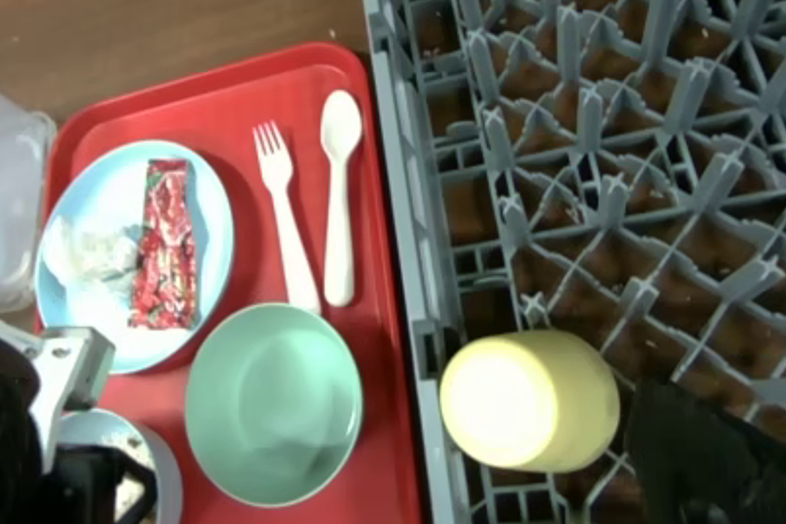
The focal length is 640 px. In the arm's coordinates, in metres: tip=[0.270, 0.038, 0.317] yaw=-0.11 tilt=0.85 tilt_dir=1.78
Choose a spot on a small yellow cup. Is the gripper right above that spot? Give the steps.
Small yellow cup: pixel (530, 392)
Where the gripper would land: (485, 413)
Gap right in the image ≈ 0.020 m
Gap up in the image ≈ 0.009 m
Image right, in the arm's axes = (cos(yaw), sin(yaw)) = (cos(-0.11), sin(-0.11)) = (0.994, -0.110)
Image up, in the arm's axes = (-sin(yaw), cos(yaw)) = (0.110, 0.994)
Move = gap right × image right + gap up × image up = 0.020 × (0.994, -0.110) + 0.009 × (0.110, 0.994) = (0.021, 0.007) m
Goal = tip + move = (0.270, 0.038) + (0.021, 0.007) = (0.291, 0.045) m
Length of the move = √(0.021² + 0.007²) = 0.022 m
Lined up (within 0.02 m)? 0.022 ≥ 0.02, so no
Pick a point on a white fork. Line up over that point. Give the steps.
White fork: pixel (268, 141)
Where the gripper would land: (485, 413)
Gap right in the image ≈ -0.164 m
Gap up in the image ≈ 0.199 m
Image right, in the arm's axes = (cos(yaw), sin(yaw)) = (cos(-0.11), sin(-0.11)) = (0.994, -0.110)
Image up, in the arm's axes = (-sin(yaw), cos(yaw)) = (0.110, 0.994)
Move = gap right × image right + gap up × image up = -0.164 × (0.994, -0.110) + 0.199 × (0.110, 0.994) = (-0.141, 0.216) m
Goal = tip + move = (0.270, 0.038) + (-0.141, 0.216) = (0.129, 0.254) m
Length of the move = √((-0.141)² + 0.216²) = 0.258 m
Lined up already (within 0.02 m)? 0.258 ≥ 0.02, so no
